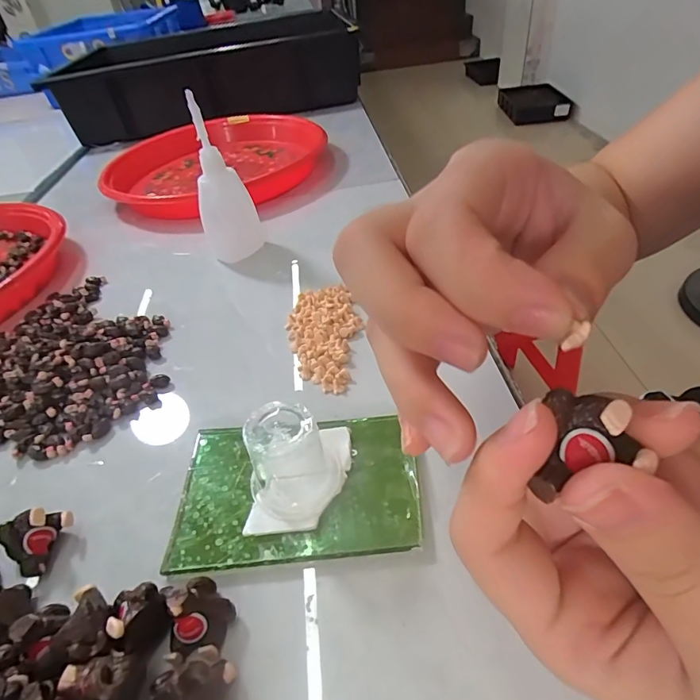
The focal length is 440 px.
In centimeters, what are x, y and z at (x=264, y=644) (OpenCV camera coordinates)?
(-3.0, 10.2, 15.4)

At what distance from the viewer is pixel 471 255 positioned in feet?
0.32

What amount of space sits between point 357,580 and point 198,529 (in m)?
0.07

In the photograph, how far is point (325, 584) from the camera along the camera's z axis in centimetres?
16.6

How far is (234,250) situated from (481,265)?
0.942 feet

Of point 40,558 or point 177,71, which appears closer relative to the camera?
point 40,558

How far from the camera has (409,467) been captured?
0.19 m

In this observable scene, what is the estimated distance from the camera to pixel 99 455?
8.74 inches

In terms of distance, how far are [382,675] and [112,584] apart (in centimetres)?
11.0

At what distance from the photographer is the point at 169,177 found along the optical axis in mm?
498

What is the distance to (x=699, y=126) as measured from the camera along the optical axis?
0.25m

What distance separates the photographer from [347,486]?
0.19m

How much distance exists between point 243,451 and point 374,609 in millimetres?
90

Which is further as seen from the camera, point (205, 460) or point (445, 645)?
point (205, 460)

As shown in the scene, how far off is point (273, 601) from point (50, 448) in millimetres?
143

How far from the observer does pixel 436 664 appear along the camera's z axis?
0.472 feet

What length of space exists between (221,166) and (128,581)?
0.26 metres

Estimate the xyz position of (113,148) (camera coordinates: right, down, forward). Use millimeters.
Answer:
(-334, -285, 626)

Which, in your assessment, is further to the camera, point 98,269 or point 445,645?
point 98,269

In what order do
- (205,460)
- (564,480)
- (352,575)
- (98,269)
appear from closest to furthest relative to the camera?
(564,480), (352,575), (205,460), (98,269)

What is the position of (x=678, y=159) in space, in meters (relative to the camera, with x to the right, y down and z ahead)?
(0.191, -0.110, 0.257)

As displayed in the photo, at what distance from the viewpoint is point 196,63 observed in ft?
1.92

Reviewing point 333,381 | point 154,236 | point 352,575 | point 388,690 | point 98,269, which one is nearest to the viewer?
point 388,690
